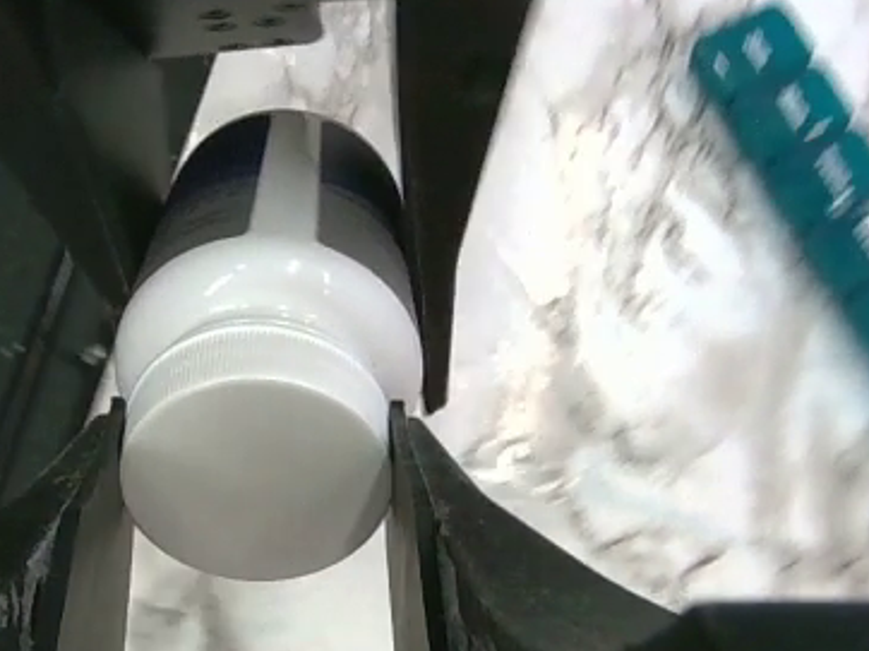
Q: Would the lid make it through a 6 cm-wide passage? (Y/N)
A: Y
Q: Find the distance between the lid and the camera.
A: Approximately 13.1 cm
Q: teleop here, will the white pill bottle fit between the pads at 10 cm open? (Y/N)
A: Y
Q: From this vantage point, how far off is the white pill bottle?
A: Approximately 12.7 cm
